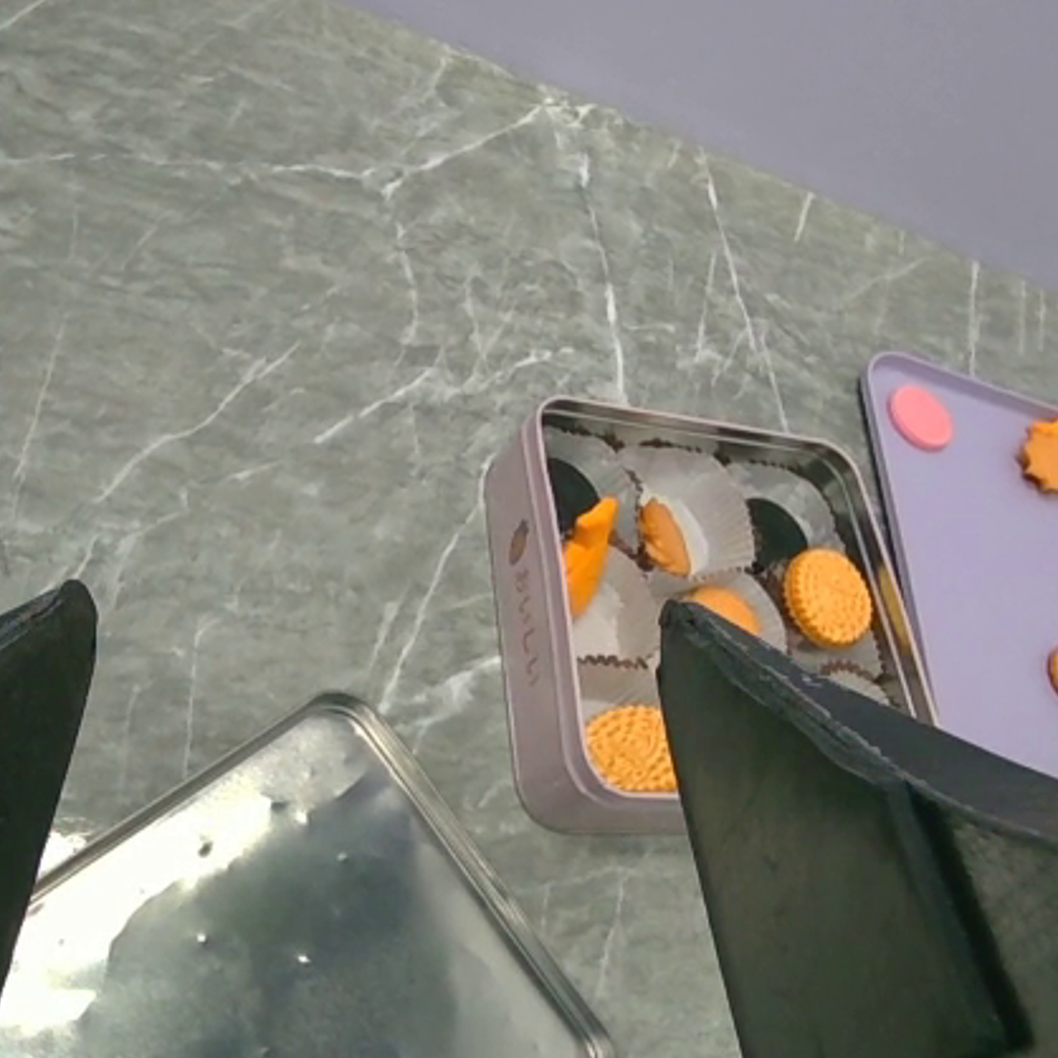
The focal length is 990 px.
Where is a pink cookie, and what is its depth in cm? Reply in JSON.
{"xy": [917, 416], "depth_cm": 61.5}
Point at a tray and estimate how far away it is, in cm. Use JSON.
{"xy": [1013, 570], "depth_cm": 58.1}
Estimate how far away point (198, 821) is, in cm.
36.3
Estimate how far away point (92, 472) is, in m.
0.417
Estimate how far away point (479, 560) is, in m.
0.462
